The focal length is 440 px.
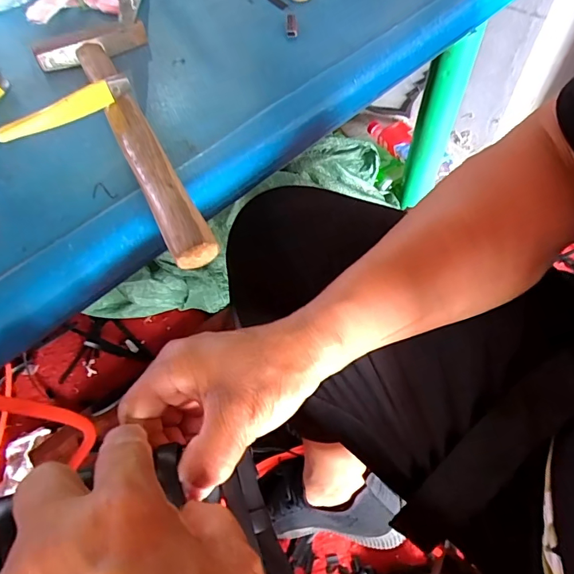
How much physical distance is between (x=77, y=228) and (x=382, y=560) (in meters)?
0.577

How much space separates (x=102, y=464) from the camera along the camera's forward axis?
155mm

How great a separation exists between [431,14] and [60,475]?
0.464 meters

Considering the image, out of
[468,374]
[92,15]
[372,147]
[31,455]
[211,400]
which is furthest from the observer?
[372,147]

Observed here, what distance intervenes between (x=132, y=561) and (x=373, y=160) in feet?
2.634

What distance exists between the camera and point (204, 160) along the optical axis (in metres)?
0.312

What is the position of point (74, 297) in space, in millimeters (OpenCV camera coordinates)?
(-129, 6, 267)

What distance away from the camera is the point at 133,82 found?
0.371 meters

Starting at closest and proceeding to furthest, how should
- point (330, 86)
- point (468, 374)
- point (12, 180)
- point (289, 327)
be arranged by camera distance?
point (289, 327), point (468, 374), point (12, 180), point (330, 86)

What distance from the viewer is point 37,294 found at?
0.254 m

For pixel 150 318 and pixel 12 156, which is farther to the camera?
pixel 150 318

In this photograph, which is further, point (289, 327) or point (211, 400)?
point (289, 327)

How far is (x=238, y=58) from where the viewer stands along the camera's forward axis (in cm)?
38.5

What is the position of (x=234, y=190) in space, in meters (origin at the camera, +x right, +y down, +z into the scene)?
(-0.038, -0.070, 0.316)

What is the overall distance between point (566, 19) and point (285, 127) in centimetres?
73.1

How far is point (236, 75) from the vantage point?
0.375 meters

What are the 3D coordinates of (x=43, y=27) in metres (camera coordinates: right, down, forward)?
(-0.230, -0.245, 0.414)

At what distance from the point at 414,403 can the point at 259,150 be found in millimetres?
206

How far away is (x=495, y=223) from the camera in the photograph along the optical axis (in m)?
0.242

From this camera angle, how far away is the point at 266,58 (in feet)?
1.257

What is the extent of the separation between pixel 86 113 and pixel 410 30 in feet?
0.955

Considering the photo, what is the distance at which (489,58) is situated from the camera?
2.540 feet

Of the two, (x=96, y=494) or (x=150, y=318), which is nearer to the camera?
(x=96, y=494)
